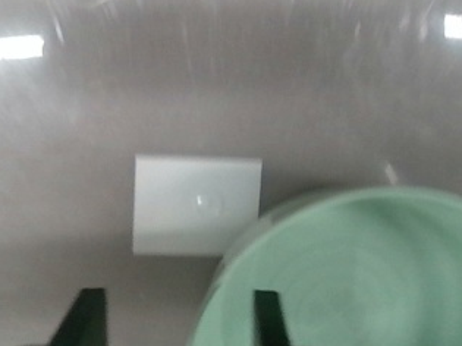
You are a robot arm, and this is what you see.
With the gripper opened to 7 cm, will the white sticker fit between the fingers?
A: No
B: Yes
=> B
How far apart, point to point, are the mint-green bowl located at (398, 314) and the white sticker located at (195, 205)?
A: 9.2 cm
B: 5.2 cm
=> A
